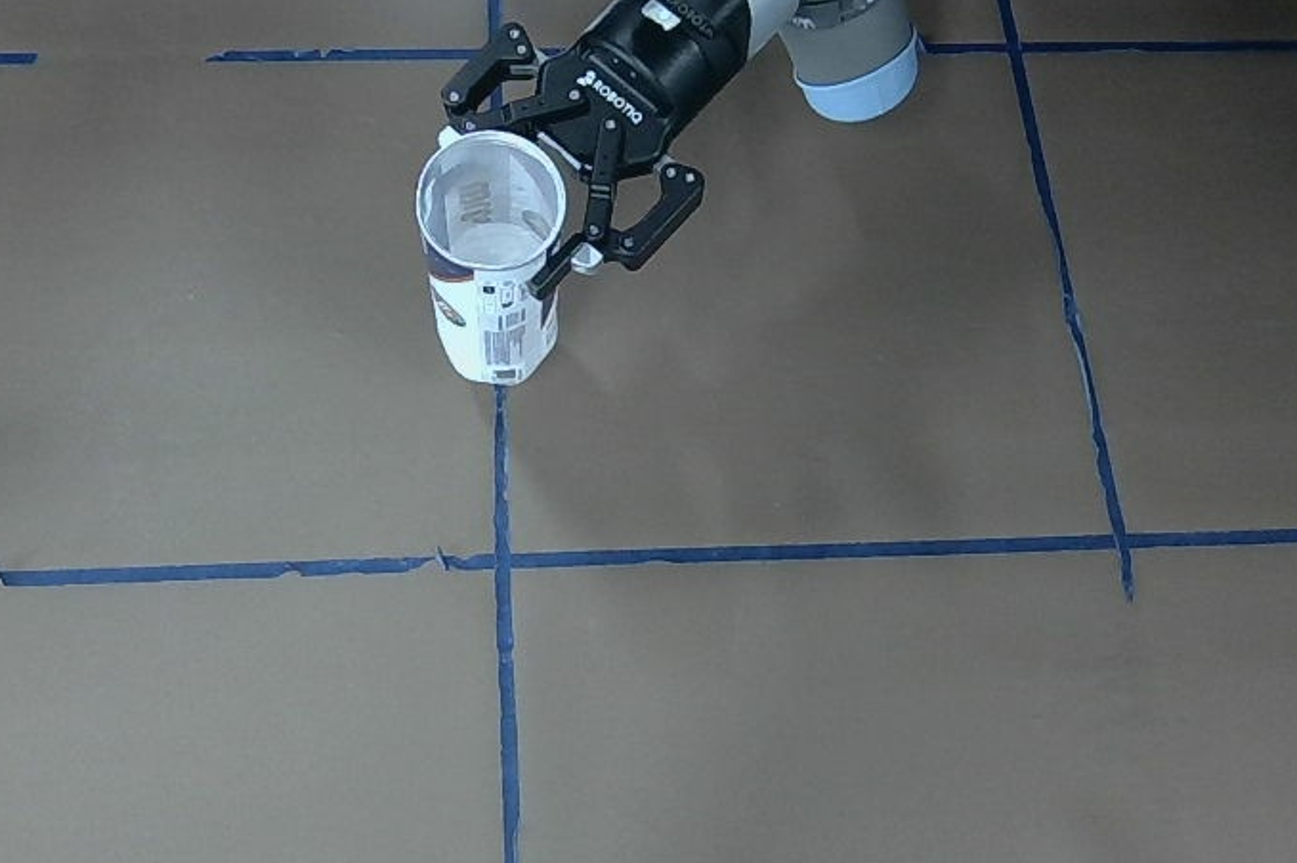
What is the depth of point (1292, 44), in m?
1.033
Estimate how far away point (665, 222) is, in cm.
69.1
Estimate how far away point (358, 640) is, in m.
0.810
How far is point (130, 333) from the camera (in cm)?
88.5
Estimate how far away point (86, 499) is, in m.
0.841
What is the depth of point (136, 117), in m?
0.963
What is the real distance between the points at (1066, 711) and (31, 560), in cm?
64.8
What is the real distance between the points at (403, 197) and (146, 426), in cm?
24.0
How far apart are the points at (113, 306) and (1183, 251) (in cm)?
75.7
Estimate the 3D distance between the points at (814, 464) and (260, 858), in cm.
42.0
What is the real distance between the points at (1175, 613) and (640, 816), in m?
0.366
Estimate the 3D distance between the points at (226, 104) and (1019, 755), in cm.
70.2
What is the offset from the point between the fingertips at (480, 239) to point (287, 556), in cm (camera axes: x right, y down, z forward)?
-13.2, 18.3, 13.0
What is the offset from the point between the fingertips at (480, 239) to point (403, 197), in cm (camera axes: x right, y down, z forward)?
-7.6, -6.1, 24.5
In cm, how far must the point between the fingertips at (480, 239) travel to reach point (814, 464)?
29.9
